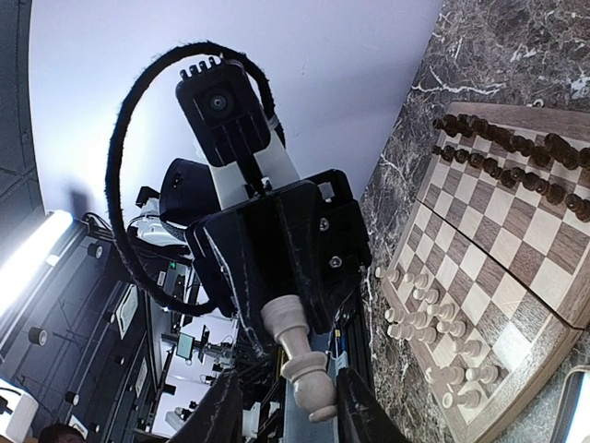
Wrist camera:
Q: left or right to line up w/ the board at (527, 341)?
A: Right
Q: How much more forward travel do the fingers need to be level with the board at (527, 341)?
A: Roughly 6.0 cm
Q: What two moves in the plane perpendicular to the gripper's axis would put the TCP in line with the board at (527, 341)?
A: Right by 17.9 cm / down by 6.8 cm
